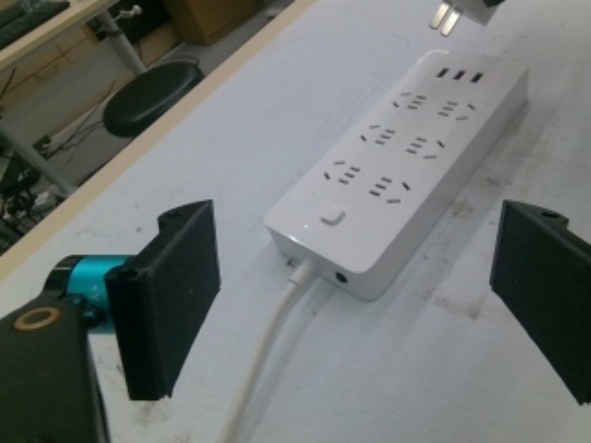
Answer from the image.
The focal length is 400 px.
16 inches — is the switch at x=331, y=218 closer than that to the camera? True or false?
True
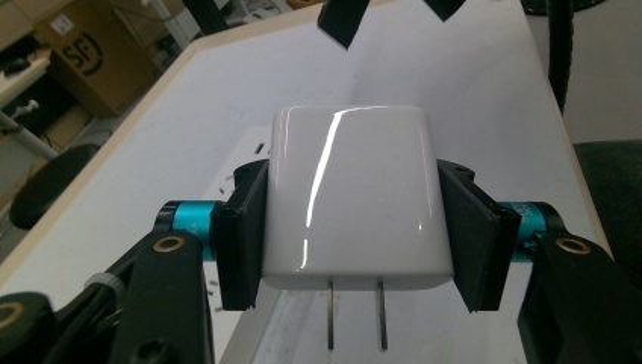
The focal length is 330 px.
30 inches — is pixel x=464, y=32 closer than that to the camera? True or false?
True
